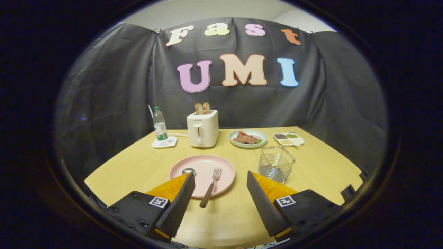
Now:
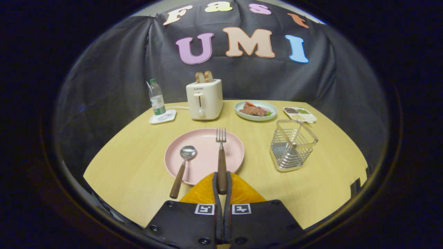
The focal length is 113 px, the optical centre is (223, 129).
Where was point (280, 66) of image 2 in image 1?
[272, 93]
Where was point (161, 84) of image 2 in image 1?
[163, 111]
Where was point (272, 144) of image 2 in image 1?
[259, 166]
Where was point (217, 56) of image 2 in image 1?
[214, 86]
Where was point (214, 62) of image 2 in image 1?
[211, 90]
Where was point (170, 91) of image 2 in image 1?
[171, 117]
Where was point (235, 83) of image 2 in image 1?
[230, 111]
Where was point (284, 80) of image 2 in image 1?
[276, 106]
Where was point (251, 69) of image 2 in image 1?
[244, 98]
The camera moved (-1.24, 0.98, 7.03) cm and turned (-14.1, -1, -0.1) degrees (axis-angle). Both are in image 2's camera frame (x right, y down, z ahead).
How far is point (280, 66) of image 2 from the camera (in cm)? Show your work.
Match in image 1: (272, 93)
Lens distortion: too large to triangulate
Depth ~ 61.6 cm
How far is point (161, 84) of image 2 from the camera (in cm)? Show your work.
Match in image 1: (163, 111)
Lens distortion: too large to triangulate
Depth ~ 78.5 cm
